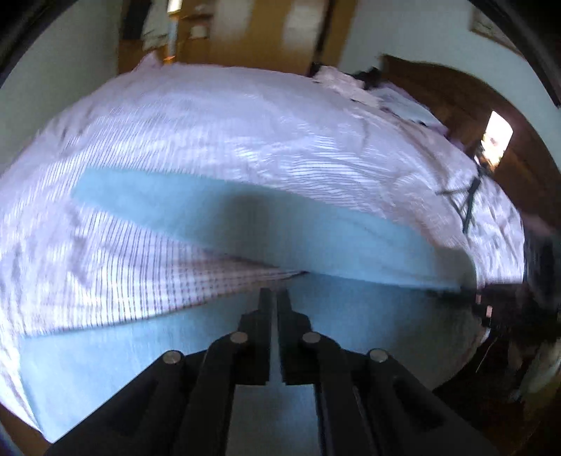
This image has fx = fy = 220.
(1) Could you estimate how far the pale blue pants at (217, 228) is from the camera, in inches?
Solution: roughly 8.2 inches
(2) How much is the distance from the pale blue pants at (217, 228) to the point at (125, 340), in inches?
Solution: roughly 5.4 inches
(3) Is the point at (241, 376) farther from the camera than the point at (125, 340), or is it the other way around?
Solution: the point at (125, 340)
(4) Of the point at (298, 229) and the point at (455, 216), which is a longer way from the camera?
Solution: the point at (455, 216)
(5) How far off is the bed at (245, 119) from whoever took this picture, in inches?
Solution: roughly 15.9 inches
(6) How far do you reckon the point at (241, 376) is from the bed at (245, 119), in inches?
Solution: roughly 17.9 inches
(7) The point at (298, 229) from the point at (278, 220), distance, in inches?
Solution: roughly 0.9 inches
(8) Let me know whether the point at (278, 220) is farther from the camera than 4 inches.
Solution: yes
